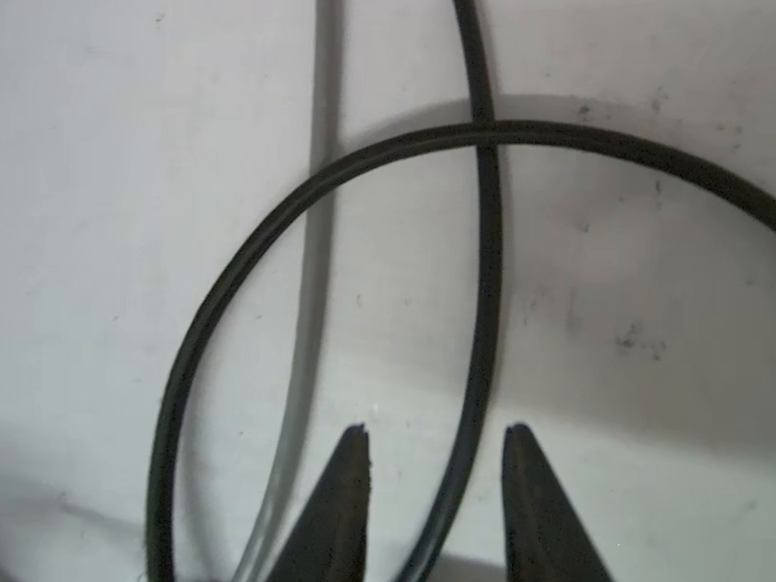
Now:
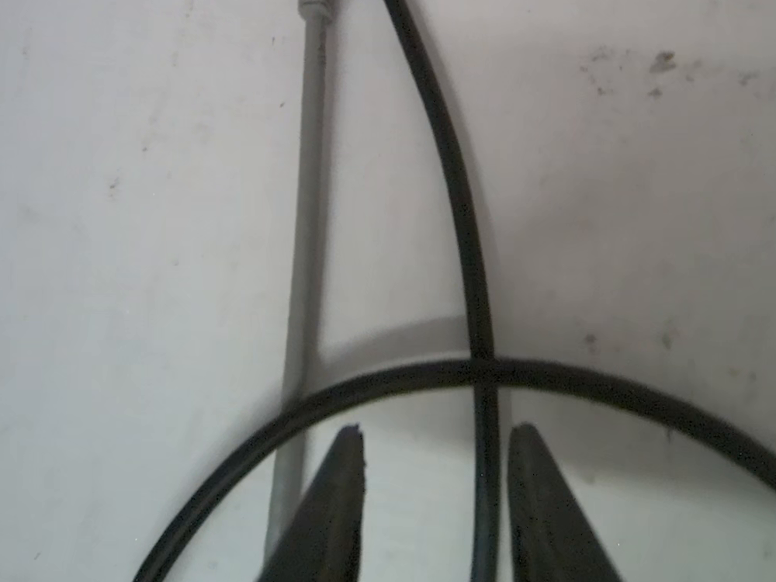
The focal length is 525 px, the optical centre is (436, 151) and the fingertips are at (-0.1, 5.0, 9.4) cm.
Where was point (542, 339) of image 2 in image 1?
[538, 109]
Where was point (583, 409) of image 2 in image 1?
[577, 162]
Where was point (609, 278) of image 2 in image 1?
[602, 55]
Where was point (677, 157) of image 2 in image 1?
out of view
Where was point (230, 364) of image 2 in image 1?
[264, 155]
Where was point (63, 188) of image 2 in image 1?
[116, 26]
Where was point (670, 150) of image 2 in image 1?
out of view
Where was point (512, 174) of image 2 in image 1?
out of view
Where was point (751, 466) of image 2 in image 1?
[737, 202]
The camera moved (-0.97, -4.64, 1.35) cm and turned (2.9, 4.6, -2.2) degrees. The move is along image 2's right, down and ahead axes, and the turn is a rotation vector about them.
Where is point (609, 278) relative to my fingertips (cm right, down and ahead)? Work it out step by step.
Match in image 1: (602, 55)
Lens distortion: small
Corrected for the turn = (602, 55) rotated by (-2.9, -4.6, 2.2) degrees = (559, 89)
Disparity in y = 89 - 278 = -189 px
Pixels from centre = 89 - 151 = -62 px
Depth = (focal length × move down - pixels from centre × move ahead) / disparity = (525 × (-4.64) - (-62) × 1.35) / (-189) = (-2436 - (-83.7)) / (-189) = -2352.3 / (-189) = 12.4 cm
Right of the camera ≈ 4.1 cm
Down from the camera ≈ 2.8 cm
Offset = (right, down, depth) - fingertips = (4.1, 2.8, 12.4) - (-0.1, 5.0, 9.4) = (4.2, -2.2, 3.0) cm
Between the fingers? no
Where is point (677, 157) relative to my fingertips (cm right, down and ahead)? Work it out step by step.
Match in image 1: out of view, so can't triangulate
Depth by eye ≈ 13.9 cm
Right of the camera = (x - centre x) × depth / focal length = (677 - 436) × 13.9 / 525 = 6.4 cm
Down from the camera = (y - centre y) × depth / focal length = (157 - 151) × 13.9 / 525 = 0.2 cm
Offset = (right, down, depth) - fingertips = (6.4, 0.2, 13.9) - (-0.1, 5.0, 9.4) = (6.5, -4.8, 4.5) cm
Between the fingers? no
